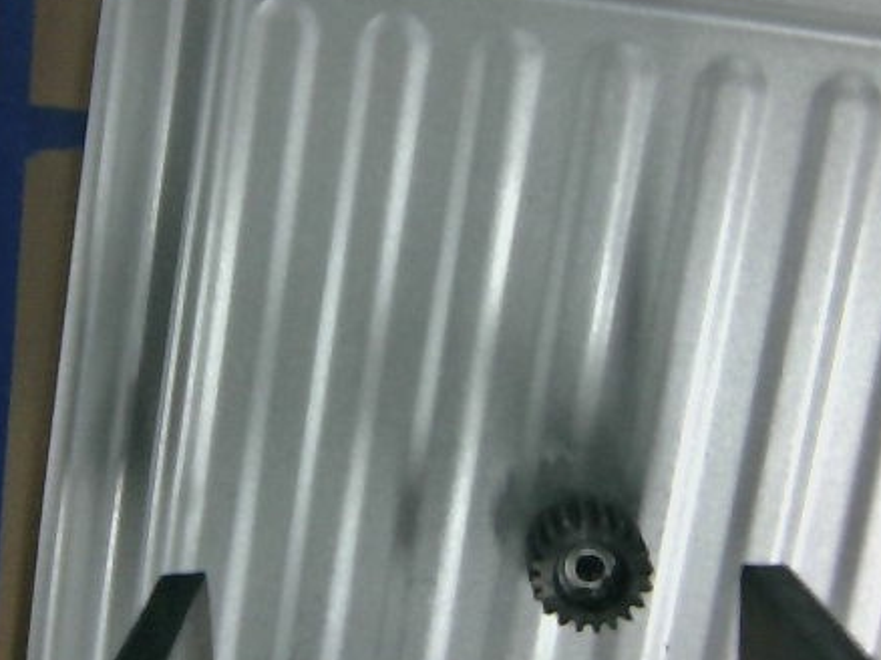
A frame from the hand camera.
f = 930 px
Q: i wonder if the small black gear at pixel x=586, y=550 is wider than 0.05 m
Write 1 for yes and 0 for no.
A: 0
